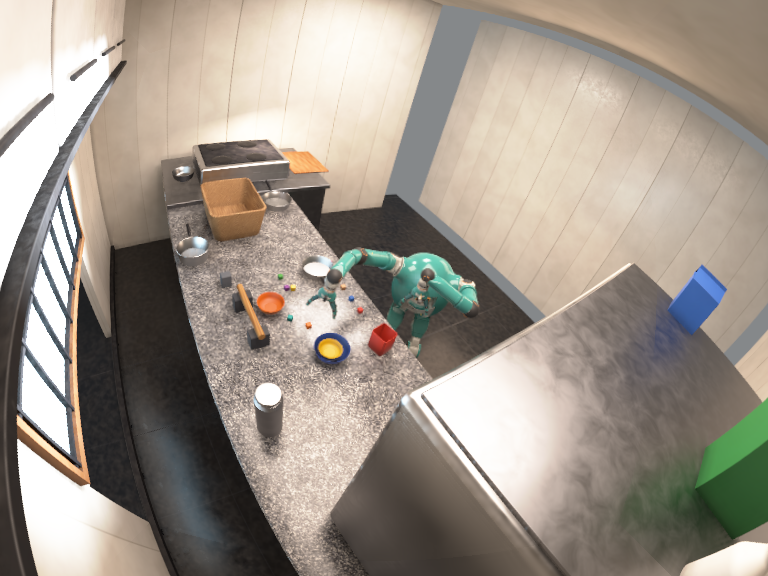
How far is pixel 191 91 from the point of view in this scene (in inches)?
96.02

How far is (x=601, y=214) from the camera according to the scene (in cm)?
310.1

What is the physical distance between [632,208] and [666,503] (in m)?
3.32

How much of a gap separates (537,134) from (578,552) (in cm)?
407.7

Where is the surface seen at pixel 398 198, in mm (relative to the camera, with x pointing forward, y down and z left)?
(5245, -1383, -224)

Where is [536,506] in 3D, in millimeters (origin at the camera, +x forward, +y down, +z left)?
(386, 306, -213)

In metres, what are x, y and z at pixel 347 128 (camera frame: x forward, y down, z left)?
(3.693, -1.834, 0.420)

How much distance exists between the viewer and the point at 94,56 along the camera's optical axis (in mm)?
875

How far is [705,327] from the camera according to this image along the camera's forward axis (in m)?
2.33

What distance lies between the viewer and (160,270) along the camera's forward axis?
9.573 feet

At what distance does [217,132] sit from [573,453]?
355.8 cm

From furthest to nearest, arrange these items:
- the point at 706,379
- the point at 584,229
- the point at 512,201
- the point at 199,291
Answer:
the point at 512,201 → the point at 584,229 → the point at 199,291 → the point at 706,379

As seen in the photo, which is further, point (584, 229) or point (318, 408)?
point (584, 229)

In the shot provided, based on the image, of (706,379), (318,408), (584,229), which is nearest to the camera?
(706,379)

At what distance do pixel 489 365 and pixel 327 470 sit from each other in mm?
984

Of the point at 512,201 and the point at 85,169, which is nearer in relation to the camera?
the point at 85,169

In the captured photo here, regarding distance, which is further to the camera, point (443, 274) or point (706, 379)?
point (443, 274)

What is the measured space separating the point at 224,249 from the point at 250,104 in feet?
5.78

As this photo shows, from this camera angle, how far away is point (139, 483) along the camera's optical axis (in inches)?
59.89

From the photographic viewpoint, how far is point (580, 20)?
1.54 meters

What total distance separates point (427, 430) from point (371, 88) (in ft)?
12.73

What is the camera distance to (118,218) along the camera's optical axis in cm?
275.5

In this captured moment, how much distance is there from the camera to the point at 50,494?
0.56 metres
